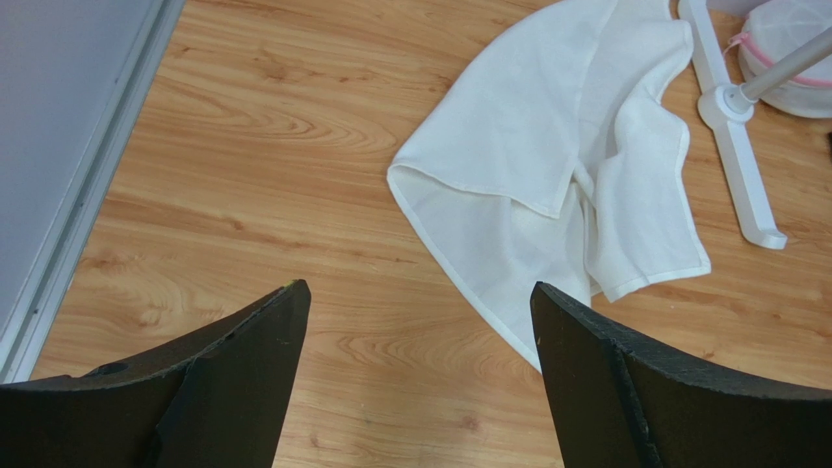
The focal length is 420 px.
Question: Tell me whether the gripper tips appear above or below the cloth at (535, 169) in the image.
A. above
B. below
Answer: B.

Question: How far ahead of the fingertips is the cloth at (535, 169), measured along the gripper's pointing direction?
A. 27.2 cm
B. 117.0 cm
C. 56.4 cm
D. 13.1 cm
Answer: A.

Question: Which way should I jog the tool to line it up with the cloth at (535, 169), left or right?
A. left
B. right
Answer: B.

